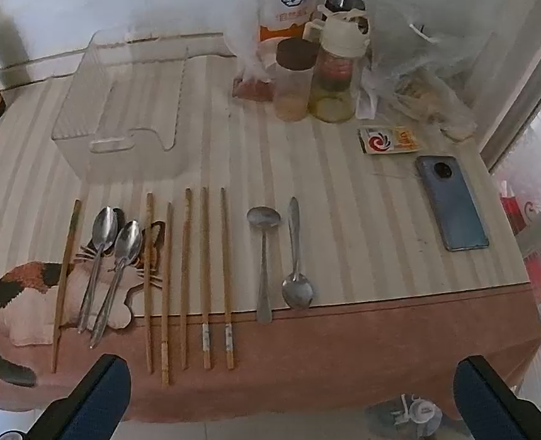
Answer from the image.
**Find the distance between the red-capped bottle located at 344,8 and the camera. Give it in centimeters. Roughly is fine.**
50cm

**What depth would a depth sensor at the camera report for the phone located at 453,203, in centimeters? Roughly is fine.**
52cm

**what depth is the spot at 301,404 at
Give it in centimeters. Roughly is fine.**
46cm

**How far is the spot at 264,157 from me, looking through this camera, in centimeters? Roughly is fine.**
55cm

**In terms of depth, which comes first from the camera: the spot at 220,350 or the spot at 392,89?**
the spot at 220,350

